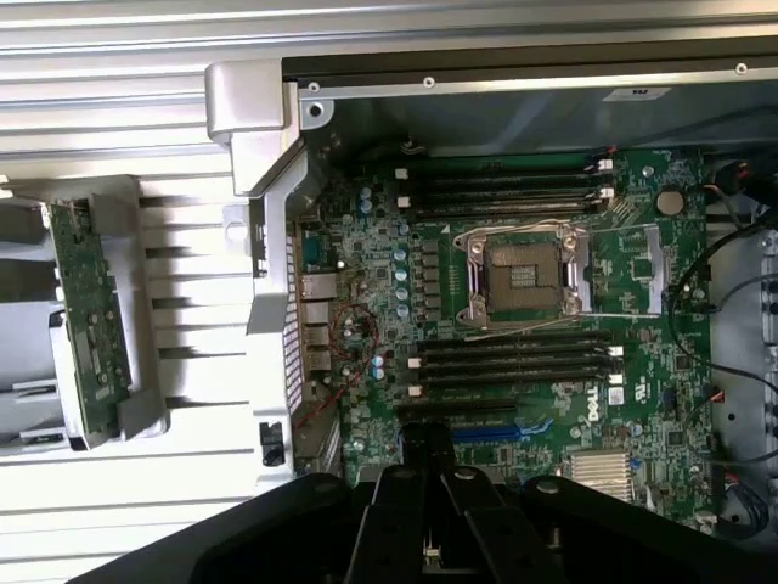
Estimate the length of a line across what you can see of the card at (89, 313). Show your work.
Real span ≈ 16.0 cm
Endpoints: (69, 201), (111, 435)
Span in the image = sqrt((111 - 69)^2 + (435 - 201)^2) = 238 px
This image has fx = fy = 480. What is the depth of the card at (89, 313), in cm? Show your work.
Distance from the camera = focal length * real span / span in the image = 480 * 16.0 / 238 = 32.3 cm
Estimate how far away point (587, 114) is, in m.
0.266
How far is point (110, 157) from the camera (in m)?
0.374
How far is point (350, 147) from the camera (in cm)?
31.2
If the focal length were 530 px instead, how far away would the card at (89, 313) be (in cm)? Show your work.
Distance from the camera = focal length * real span / span in the image = 530 * 16.0 / 238 = 35.6 cm
